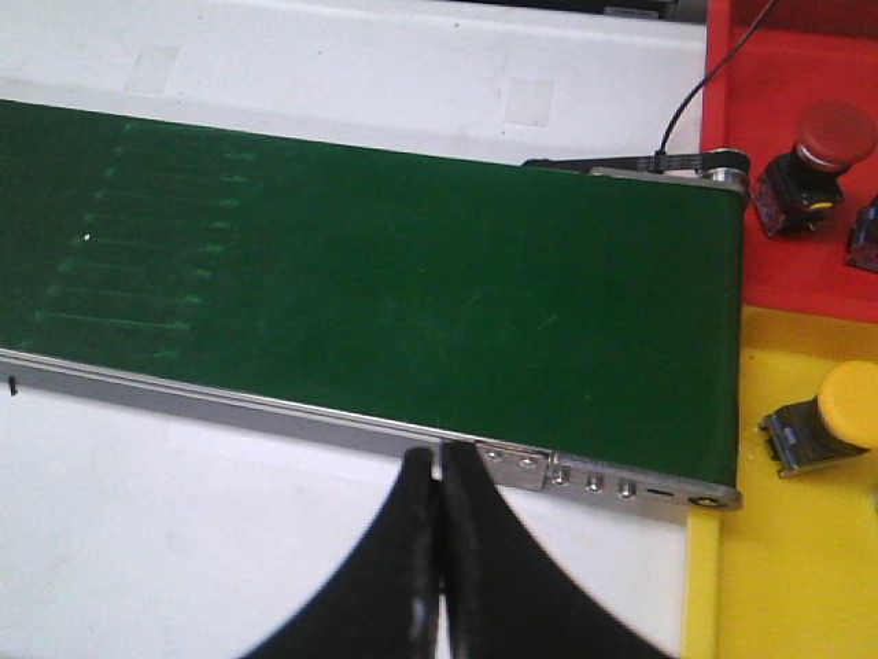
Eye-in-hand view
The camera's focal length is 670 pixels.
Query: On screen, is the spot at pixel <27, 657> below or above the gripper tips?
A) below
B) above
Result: A) below
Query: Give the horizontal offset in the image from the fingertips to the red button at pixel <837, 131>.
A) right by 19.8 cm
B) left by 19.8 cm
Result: A) right by 19.8 cm
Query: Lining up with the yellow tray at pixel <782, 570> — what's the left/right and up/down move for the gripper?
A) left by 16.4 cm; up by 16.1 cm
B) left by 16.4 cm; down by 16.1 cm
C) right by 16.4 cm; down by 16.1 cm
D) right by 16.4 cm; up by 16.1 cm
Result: C) right by 16.4 cm; down by 16.1 cm
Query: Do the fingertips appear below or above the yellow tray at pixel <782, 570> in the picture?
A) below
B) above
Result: B) above
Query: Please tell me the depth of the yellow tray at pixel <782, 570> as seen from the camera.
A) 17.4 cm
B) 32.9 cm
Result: B) 32.9 cm
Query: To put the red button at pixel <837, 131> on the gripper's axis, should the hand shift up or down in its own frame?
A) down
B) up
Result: B) up
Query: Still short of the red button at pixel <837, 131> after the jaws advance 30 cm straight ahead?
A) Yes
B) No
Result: B) No
